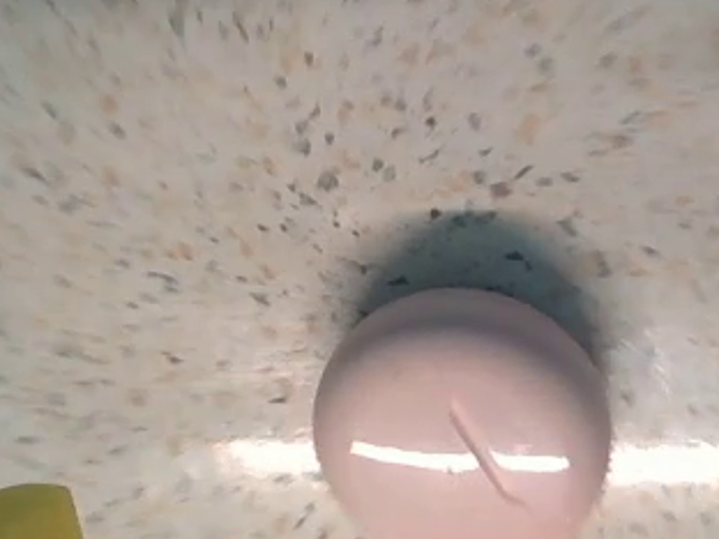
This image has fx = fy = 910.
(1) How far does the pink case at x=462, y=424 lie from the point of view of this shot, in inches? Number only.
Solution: 5.5
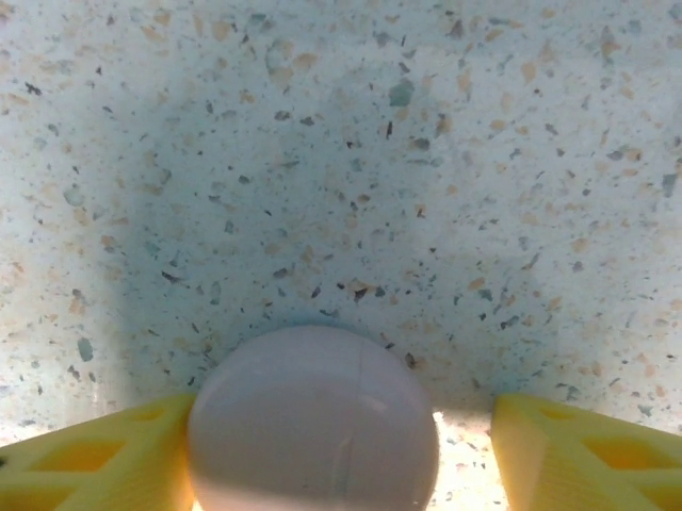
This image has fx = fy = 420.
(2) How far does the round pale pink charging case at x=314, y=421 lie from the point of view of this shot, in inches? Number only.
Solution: 2.8
